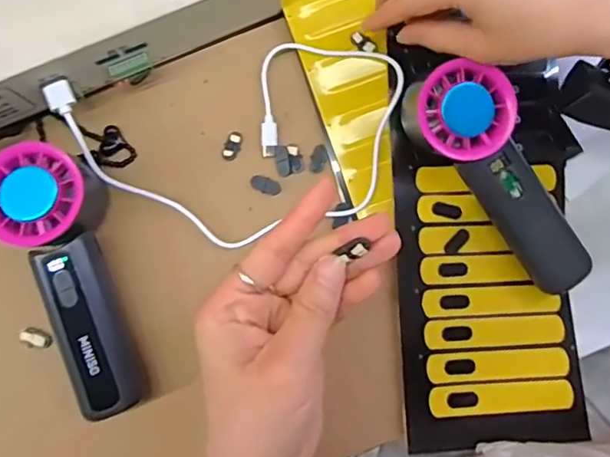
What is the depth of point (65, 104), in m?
0.35
